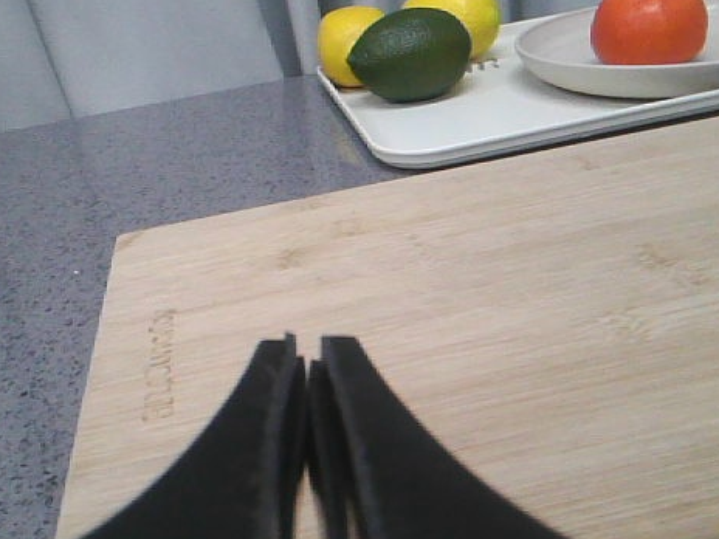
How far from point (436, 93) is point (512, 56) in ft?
0.409

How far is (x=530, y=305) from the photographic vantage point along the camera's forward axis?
10.70 inches

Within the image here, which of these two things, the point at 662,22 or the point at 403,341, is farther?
the point at 662,22

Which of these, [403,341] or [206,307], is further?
[206,307]

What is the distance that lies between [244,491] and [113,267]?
0.280 m

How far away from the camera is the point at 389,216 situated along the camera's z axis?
1.148ft

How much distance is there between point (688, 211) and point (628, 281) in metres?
0.064

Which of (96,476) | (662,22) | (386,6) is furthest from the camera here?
(386,6)

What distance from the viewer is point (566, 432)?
0.707 ft

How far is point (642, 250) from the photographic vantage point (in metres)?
0.298

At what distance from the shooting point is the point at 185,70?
2.118 feet

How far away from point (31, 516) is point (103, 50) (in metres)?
0.485

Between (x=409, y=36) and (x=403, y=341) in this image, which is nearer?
(x=403, y=341)

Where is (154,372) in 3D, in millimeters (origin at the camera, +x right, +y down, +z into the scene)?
(-70, 35, 260)

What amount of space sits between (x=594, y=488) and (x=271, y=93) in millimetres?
495

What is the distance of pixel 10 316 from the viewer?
13.53 inches

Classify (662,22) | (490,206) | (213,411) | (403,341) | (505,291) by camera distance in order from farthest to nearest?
(662,22), (490,206), (505,291), (403,341), (213,411)

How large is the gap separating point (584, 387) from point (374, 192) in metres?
0.171

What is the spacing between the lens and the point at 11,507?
236 mm

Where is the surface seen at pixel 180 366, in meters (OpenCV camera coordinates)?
(-0.062, 0.033, 0.262)

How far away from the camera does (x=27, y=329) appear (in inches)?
13.06

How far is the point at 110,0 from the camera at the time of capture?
0.606 metres

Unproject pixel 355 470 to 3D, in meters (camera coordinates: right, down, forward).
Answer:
(-0.001, 0.021, 0.082)
